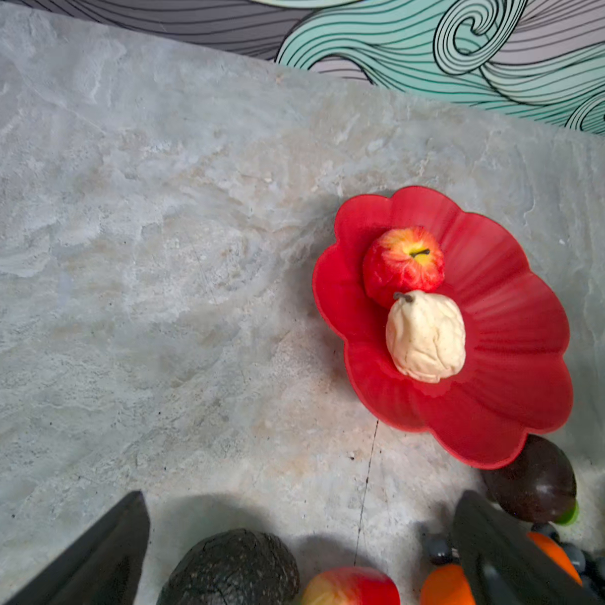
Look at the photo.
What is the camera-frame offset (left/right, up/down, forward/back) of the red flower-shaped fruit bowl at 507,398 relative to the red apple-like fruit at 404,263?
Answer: right: 10.1 centimeters / down: 11.2 centimeters / forward: 2.1 centimeters
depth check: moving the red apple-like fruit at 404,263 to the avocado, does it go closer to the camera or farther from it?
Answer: closer
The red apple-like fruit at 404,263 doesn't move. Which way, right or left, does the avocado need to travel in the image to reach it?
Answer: right
